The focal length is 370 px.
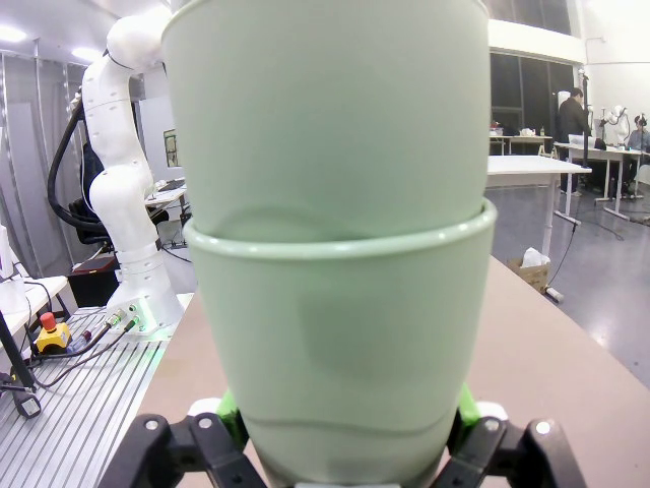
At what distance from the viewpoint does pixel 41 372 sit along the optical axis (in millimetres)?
648

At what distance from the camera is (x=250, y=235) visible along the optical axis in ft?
0.213

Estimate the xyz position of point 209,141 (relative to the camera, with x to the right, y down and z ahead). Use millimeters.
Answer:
(-21, -21, 62)

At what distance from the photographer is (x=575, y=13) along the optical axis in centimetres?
414.5

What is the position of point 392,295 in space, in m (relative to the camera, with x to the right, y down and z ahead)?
(0.012, 0.007, 0.063)

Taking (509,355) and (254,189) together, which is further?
(509,355)

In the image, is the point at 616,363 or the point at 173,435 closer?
the point at 173,435

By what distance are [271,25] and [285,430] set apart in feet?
0.277

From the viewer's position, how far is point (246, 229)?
6.5cm

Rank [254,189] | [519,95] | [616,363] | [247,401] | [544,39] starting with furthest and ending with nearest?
[519,95] → [544,39] → [616,363] → [247,401] → [254,189]

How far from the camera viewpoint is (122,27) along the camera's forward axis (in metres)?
0.555

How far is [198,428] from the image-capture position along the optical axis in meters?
0.086

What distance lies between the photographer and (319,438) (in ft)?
0.258

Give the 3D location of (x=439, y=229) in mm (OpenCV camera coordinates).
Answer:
(21, -5, 64)

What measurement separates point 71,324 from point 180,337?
59.2cm

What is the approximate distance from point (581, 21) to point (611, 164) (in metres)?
2.632

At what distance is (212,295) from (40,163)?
14.855 feet

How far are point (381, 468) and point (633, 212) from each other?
5.381 metres

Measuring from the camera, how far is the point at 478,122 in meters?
0.062

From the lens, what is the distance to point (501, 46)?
5014 mm

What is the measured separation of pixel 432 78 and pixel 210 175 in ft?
0.142

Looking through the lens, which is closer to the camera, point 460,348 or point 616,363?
point 460,348

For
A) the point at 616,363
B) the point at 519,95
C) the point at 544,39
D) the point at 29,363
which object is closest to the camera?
the point at 616,363
